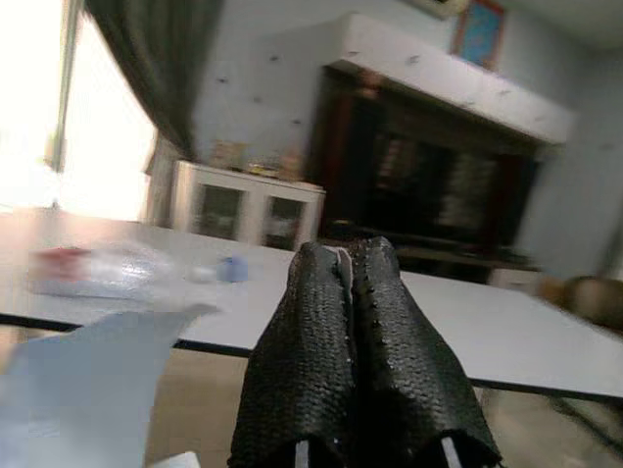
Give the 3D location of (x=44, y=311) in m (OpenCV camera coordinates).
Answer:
(-0.379, 0.110, 0.557)

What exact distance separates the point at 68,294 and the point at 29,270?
0.14 meters

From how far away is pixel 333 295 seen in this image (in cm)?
7.0

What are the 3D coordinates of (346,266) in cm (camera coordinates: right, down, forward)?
(0.7, 0.7, 8.4)

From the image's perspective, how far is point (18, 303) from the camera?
22.14 inches

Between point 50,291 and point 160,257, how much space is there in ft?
0.56

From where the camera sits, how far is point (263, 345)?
0.07 meters

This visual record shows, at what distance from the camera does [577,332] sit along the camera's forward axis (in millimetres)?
978

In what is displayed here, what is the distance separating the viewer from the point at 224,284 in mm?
834

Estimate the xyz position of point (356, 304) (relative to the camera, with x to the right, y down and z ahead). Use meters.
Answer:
(0.008, 0.013, 0.072)

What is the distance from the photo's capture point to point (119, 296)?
2.058ft

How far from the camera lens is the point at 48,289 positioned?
23.78 inches

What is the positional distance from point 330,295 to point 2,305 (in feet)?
2.15

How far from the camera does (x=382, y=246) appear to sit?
0.301 ft

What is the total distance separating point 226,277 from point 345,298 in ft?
2.60

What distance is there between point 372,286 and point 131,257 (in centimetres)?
70.5

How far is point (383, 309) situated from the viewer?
0.220ft

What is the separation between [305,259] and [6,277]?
0.74 m
